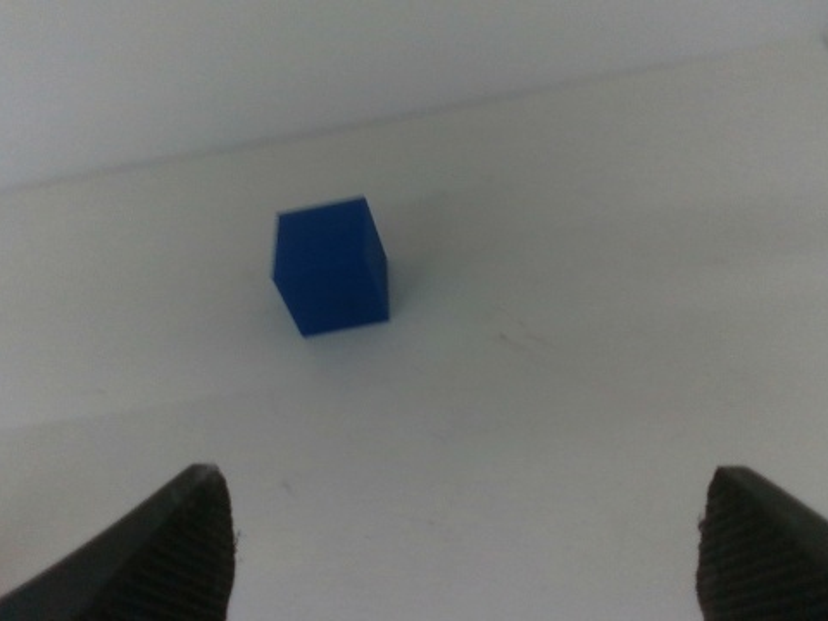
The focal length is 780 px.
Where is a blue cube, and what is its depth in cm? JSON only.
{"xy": [328, 261], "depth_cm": 39.2}
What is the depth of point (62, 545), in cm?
37.1
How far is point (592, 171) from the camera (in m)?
0.475
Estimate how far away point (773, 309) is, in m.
0.378
